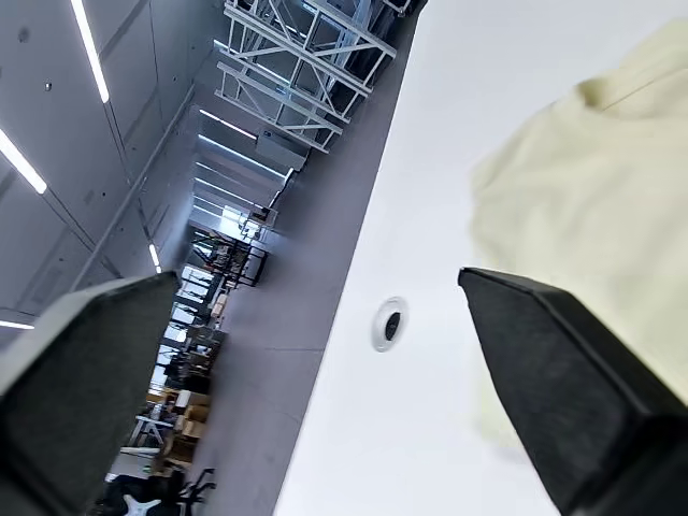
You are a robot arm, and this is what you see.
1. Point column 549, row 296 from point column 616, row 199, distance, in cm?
About 18.7 centimetres.
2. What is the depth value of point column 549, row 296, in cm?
6.4 centimetres, roughly.
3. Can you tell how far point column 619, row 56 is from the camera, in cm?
23.9 centimetres.
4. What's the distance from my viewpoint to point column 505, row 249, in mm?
Roughly 264 millimetres from the viewpoint.
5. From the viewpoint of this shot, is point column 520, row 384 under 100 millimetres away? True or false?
True.
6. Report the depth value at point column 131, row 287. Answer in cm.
Its depth is about 7.4 centimetres.
